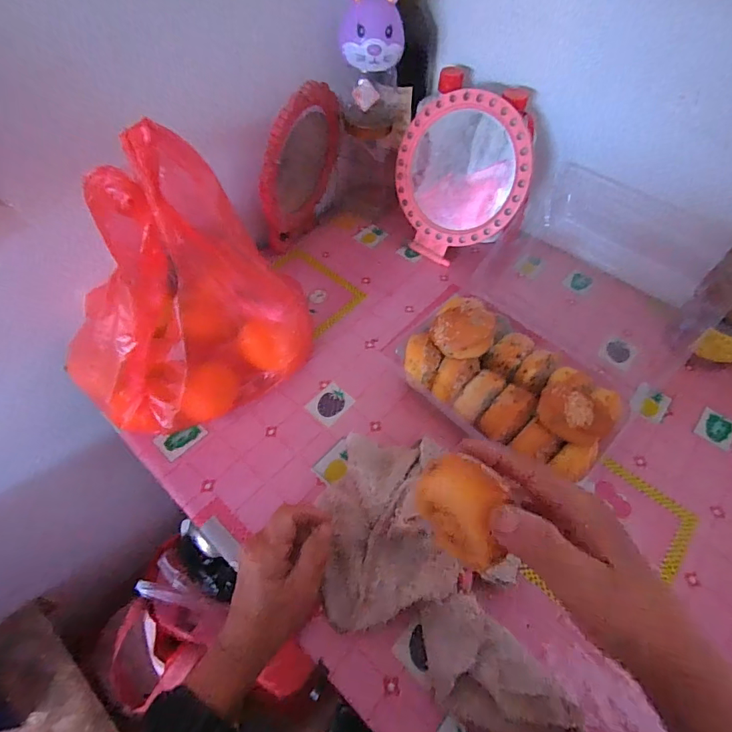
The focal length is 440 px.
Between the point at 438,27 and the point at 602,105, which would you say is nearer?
the point at 602,105

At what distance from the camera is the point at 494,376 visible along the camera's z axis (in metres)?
0.43

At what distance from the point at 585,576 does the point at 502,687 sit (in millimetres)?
174

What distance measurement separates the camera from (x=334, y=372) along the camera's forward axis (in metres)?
0.50

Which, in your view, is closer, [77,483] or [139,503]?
[77,483]

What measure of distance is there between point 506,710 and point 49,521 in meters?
0.69

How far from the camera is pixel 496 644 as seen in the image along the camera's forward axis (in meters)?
0.33

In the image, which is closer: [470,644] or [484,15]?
[470,644]

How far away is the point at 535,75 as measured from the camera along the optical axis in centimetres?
52.7

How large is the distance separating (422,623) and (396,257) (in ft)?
1.46

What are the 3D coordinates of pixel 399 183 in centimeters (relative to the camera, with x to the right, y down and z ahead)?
(4.6, -24.9, 59.4)

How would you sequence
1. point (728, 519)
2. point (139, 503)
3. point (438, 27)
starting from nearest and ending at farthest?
1. point (728, 519)
2. point (438, 27)
3. point (139, 503)

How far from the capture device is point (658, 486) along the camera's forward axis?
43.1 centimetres

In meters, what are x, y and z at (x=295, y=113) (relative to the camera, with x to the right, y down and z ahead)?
(-0.079, -0.282, 0.487)

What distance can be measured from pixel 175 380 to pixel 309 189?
0.35 meters

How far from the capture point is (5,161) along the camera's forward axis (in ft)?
1.24

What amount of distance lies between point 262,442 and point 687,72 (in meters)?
0.57

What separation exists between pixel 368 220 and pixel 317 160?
11.7 centimetres

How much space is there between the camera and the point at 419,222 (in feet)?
1.97

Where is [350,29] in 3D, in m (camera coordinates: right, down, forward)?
(-0.017, -0.376, 0.485)

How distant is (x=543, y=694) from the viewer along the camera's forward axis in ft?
1.01

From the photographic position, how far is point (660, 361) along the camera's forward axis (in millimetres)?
519

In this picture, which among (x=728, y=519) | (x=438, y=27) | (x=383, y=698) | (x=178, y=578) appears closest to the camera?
(x=383, y=698)
